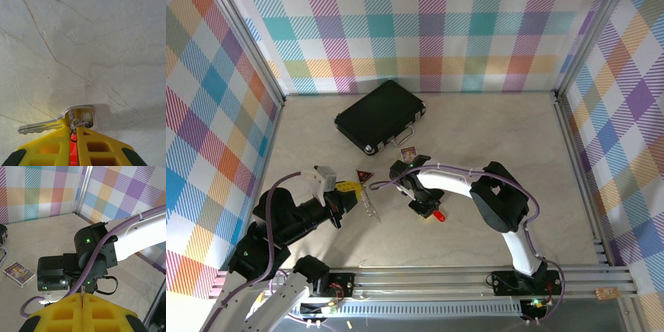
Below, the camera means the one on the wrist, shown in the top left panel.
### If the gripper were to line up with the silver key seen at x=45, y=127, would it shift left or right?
left

